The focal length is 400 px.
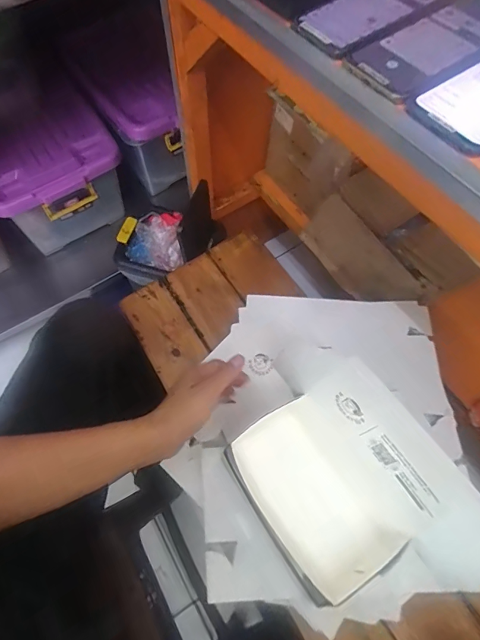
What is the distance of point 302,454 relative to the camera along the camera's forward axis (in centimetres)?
57.3

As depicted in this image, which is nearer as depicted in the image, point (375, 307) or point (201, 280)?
point (375, 307)

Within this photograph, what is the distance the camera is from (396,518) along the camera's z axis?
1.733 ft

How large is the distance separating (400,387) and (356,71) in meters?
0.42

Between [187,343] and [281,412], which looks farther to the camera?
[187,343]

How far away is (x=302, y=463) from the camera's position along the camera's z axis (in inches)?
22.47

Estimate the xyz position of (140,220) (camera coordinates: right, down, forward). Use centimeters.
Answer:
(-24.3, -24.0, 92.1)

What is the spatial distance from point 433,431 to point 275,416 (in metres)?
0.21

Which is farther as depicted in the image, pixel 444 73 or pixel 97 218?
pixel 97 218

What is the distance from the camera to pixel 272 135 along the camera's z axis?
0.91 m

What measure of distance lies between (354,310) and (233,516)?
33.8 centimetres

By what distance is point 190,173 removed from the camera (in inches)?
32.53

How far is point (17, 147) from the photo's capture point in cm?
105.6

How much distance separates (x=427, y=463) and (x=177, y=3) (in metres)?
0.72

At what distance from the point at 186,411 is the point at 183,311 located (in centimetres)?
28.4

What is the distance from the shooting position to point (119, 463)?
0.42 meters

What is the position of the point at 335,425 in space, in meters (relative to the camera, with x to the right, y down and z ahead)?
(0.124, 0.138, 0.570)

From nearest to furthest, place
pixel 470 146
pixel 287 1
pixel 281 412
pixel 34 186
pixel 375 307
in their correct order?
pixel 470 146 → pixel 287 1 → pixel 281 412 → pixel 375 307 → pixel 34 186

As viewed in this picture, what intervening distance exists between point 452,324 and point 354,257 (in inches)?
9.72

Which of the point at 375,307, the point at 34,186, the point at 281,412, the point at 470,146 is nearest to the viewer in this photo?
the point at 470,146

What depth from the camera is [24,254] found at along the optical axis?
107.8cm

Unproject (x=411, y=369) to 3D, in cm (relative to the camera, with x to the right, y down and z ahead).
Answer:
(24.5, 6.8, 61.6)

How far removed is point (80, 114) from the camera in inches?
39.66
